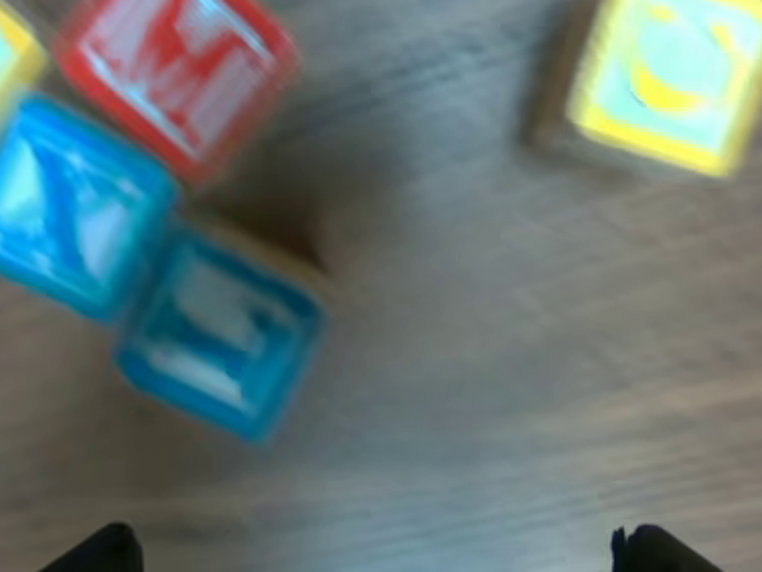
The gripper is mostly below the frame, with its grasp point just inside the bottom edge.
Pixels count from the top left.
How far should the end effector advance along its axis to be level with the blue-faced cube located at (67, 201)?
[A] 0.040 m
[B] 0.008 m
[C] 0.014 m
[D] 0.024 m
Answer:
[A] 0.040 m
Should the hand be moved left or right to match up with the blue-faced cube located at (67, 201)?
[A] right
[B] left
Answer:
[B] left
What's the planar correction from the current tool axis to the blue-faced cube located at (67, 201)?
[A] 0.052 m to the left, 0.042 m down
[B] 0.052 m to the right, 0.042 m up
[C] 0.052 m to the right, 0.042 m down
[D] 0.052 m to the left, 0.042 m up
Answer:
[D] 0.052 m to the left, 0.042 m up
